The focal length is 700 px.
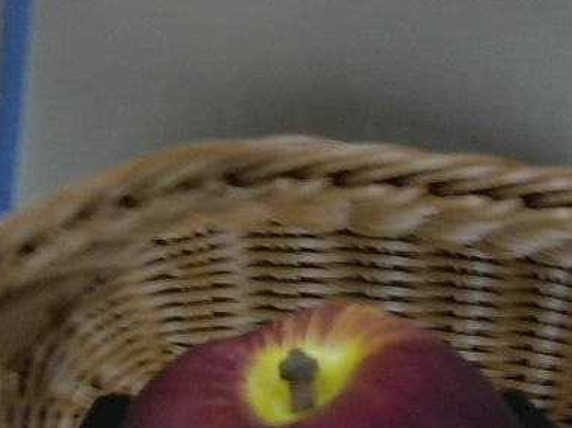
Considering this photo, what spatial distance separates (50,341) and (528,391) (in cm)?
17.2

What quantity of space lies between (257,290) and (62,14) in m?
0.117

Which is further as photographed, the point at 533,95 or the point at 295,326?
the point at 533,95

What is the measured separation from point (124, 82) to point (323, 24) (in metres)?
0.073

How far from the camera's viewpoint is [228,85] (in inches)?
9.68

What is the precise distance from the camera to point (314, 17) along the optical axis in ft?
0.801

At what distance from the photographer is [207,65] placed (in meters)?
0.243

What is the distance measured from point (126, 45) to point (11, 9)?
40 mm

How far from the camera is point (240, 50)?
0.799 feet

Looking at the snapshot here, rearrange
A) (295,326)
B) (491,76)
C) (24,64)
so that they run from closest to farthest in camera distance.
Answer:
(295,326)
(24,64)
(491,76)

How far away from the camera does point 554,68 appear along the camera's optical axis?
258mm

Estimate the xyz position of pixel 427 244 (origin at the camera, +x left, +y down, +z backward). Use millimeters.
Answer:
(-50, 11, -251)

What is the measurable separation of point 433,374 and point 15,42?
0.180 m

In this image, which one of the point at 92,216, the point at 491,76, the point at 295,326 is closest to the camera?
the point at 295,326

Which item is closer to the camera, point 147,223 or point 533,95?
point 147,223

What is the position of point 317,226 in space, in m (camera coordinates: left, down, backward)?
(-0.011, 0.004, -0.240)

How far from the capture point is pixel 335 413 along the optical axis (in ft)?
0.410

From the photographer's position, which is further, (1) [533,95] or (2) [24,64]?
(1) [533,95]

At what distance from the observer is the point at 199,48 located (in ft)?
0.793

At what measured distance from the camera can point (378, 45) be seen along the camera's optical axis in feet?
0.817

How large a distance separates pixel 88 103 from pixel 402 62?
0.113m

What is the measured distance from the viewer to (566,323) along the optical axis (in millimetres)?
264

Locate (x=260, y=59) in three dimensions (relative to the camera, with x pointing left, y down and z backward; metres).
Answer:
(0.009, -0.055, -0.245)
